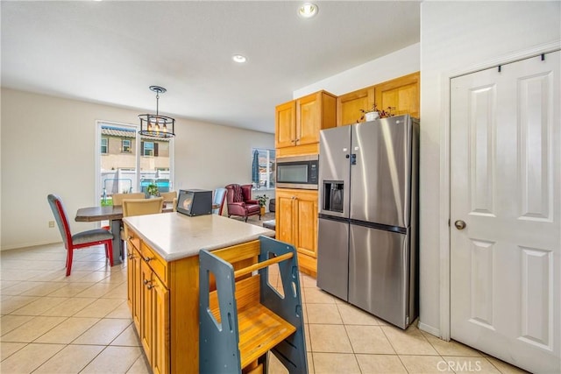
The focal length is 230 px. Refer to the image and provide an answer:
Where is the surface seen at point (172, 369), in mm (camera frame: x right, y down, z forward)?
(-505, 850, 1050)

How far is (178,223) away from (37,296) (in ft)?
6.51

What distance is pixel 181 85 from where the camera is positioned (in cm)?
344

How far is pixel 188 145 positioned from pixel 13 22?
3.61m

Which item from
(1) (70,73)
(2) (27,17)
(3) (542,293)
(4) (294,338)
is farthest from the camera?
(1) (70,73)

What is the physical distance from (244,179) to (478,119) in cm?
589

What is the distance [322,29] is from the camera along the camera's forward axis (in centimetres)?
210

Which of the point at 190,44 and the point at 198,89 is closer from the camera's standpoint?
the point at 190,44

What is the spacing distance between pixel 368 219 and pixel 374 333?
90cm

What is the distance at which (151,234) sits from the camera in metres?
1.32

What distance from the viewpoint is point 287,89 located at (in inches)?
142

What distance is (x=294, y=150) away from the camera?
286cm

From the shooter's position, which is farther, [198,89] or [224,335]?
[198,89]

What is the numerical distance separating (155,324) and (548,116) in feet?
8.23

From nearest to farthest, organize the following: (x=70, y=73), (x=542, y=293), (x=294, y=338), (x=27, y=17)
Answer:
1. (x=294, y=338)
2. (x=542, y=293)
3. (x=27, y=17)
4. (x=70, y=73)

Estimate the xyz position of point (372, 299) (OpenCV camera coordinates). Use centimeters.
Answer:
(79, 98, 195)

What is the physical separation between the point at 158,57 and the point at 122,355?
2.88m

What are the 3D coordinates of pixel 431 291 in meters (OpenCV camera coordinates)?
(1.18, 0.82, 1.76)

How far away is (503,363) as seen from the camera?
150cm

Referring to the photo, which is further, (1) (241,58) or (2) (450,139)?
(1) (241,58)

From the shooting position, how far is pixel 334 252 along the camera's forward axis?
2.25 m

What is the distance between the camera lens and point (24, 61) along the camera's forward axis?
270 centimetres

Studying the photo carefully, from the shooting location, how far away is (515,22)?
4.68ft
